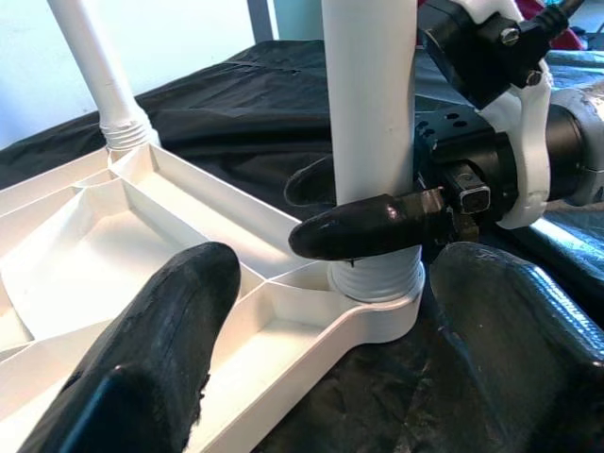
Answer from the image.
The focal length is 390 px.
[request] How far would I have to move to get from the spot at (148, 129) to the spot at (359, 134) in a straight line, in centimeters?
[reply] approximately 29.1 cm
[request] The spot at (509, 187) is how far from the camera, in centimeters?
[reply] approximately 17.4 cm
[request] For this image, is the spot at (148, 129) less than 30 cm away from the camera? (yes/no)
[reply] no
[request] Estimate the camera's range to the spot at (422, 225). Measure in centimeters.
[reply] approximately 16.6 cm
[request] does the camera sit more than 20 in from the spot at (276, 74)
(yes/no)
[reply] yes
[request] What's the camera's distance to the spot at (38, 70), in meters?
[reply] approximately 0.494 m
